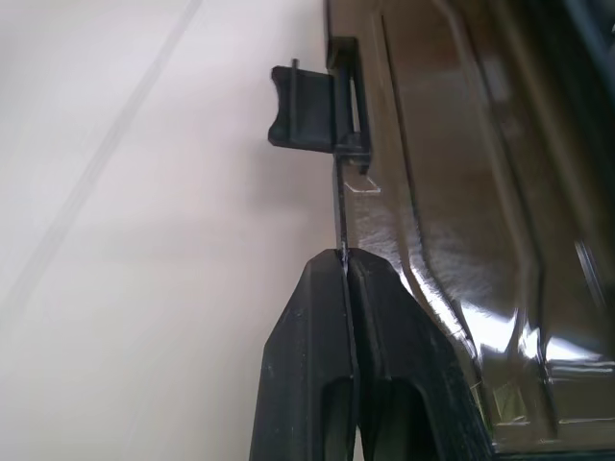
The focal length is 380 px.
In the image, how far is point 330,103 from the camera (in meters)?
0.121

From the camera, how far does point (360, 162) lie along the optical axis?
0.114 meters

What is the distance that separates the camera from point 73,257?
16.9 cm

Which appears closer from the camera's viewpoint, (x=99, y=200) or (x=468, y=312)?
(x=468, y=312)

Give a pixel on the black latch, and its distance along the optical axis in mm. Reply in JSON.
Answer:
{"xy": [313, 107], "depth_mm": 120}

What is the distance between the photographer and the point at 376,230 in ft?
0.368

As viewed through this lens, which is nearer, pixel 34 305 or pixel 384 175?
pixel 384 175

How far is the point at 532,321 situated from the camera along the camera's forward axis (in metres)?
0.103

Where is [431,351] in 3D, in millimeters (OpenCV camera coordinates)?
(21, 20, 63)

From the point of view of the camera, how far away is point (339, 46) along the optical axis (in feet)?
0.427

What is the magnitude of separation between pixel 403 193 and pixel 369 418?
0.073 m

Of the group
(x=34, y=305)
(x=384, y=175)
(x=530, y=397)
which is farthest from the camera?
(x=34, y=305)

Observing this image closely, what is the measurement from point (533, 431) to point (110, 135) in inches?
8.48

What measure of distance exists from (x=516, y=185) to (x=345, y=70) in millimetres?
68

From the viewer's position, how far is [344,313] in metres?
0.069

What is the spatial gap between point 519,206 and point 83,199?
0.188 metres

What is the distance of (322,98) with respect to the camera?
0.401ft

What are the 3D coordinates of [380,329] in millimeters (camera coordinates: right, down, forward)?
(12, 16, 64)
